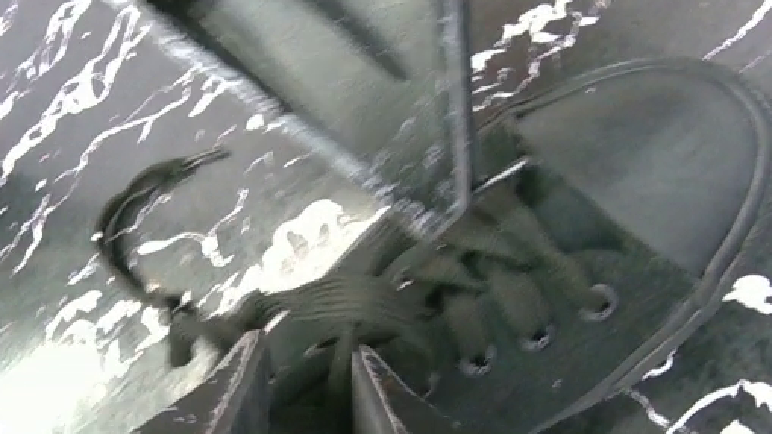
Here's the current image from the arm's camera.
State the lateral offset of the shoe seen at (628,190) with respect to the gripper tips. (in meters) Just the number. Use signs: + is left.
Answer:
-0.084
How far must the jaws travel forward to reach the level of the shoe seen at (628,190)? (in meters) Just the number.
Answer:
0.034
